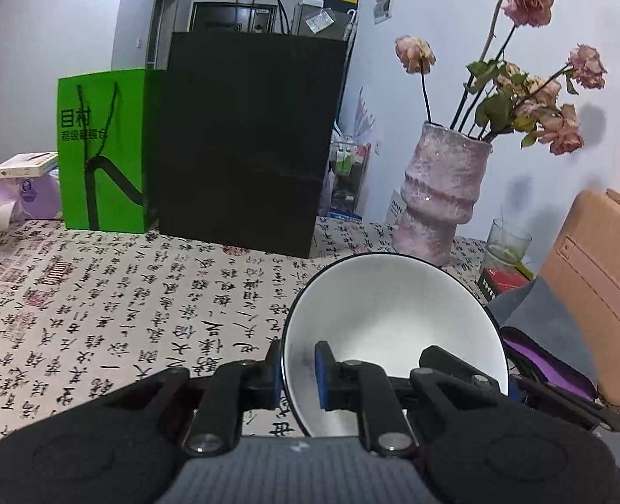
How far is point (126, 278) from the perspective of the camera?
40.3 cm

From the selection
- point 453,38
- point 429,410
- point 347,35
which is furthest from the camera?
point 347,35

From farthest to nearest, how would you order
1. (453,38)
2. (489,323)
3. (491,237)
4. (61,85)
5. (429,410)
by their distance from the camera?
(453,38) → (491,237) → (61,85) → (489,323) → (429,410)

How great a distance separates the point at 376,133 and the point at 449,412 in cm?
207.9

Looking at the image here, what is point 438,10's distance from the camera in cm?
113.9

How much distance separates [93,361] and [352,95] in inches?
110.68

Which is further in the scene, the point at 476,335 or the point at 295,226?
the point at 295,226

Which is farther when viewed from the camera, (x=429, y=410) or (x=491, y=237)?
(x=491, y=237)

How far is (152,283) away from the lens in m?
0.41

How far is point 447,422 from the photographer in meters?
0.07

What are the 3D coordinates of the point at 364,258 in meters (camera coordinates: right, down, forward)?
(0.029, 0.004, 0.174)

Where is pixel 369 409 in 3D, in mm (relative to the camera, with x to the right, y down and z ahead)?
(15, 40, 75)

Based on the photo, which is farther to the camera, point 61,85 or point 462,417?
point 61,85

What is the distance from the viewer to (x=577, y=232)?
0.42 metres

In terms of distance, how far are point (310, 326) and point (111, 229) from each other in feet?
1.65

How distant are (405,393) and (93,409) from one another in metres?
0.09

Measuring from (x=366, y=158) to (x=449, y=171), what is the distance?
5.492ft

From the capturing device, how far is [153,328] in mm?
338

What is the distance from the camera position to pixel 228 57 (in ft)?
1.29

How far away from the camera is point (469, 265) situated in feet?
2.05

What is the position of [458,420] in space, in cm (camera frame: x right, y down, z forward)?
(3.6, 4.0, 6.4)

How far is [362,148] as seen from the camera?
6.784 feet

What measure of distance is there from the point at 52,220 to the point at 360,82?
2463 millimetres
